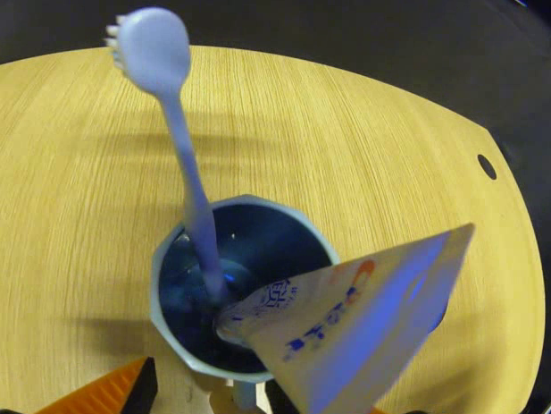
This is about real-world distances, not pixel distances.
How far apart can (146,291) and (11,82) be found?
0.44m

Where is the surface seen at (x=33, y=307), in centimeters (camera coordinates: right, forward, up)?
(-20.8, 16.7, -9.5)

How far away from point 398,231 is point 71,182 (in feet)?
1.22

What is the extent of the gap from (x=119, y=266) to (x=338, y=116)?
35.4 centimetres

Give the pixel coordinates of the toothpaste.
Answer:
(357, 319)

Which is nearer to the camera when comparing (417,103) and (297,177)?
(297,177)

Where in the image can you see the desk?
(0,251)

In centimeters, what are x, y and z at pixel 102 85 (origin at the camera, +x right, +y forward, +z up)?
(-21.9, 30.4, 19.9)

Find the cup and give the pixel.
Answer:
(243, 288)

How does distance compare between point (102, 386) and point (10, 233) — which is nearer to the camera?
point (102, 386)

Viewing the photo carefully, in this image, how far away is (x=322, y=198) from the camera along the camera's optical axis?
1.024 ft

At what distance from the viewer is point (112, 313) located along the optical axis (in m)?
0.19

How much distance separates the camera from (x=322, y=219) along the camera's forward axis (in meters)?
0.30

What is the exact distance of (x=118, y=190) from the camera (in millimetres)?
246

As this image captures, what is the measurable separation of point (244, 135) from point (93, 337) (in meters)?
0.28

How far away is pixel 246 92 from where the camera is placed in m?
0.36

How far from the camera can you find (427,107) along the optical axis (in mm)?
520

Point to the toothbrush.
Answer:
(178, 145)

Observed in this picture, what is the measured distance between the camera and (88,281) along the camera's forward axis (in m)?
0.20

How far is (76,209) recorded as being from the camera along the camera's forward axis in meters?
0.22

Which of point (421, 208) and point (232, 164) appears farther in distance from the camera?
point (421, 208)
